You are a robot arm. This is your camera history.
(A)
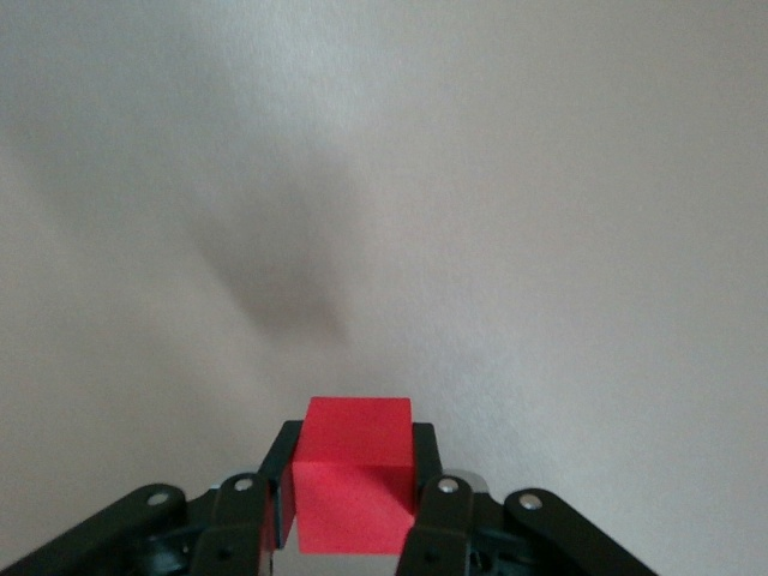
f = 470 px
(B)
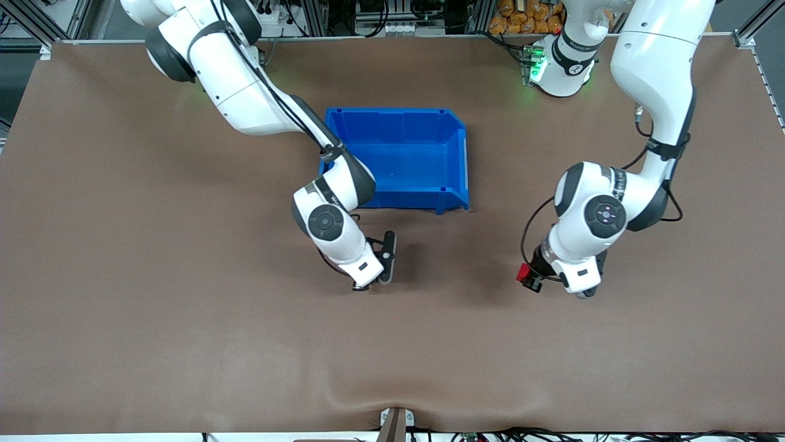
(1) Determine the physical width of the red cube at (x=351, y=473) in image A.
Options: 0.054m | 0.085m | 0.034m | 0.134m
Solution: 0.034m
